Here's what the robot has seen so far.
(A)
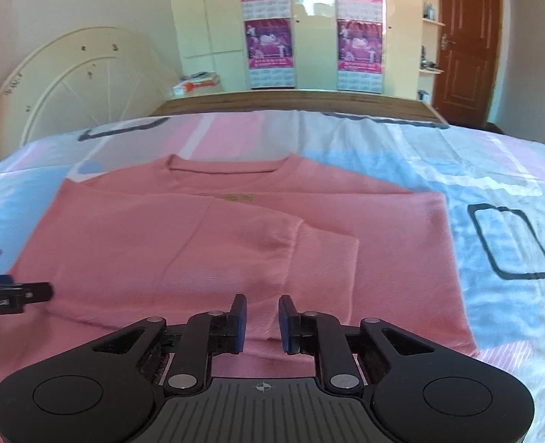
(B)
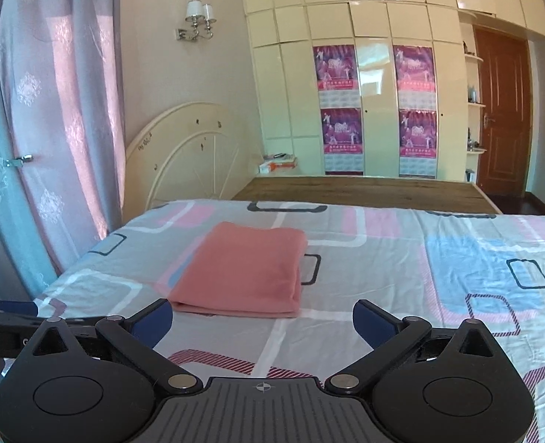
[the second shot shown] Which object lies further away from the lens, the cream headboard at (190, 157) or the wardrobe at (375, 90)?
Farther: the wardrobe
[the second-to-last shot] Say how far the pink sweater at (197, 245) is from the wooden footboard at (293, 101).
roughly 1.57 meters
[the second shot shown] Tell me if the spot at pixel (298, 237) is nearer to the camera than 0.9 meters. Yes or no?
yes
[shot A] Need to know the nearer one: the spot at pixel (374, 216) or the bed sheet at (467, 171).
That would be the spot at pixel (374, 216).
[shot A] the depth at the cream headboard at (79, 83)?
Somewhere near 1.01 meters.
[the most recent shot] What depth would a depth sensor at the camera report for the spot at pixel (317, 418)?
0.04 meters from the camera.
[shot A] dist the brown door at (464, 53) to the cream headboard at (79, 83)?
Roughly 3.31 meters in a straight line.
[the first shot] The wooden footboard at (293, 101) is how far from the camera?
1.59 meters.
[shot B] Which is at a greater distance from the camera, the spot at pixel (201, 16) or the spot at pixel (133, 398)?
The spot at pixel (201, 16) is deeper.
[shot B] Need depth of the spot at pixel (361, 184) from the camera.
About 2.04 meters from the camera.
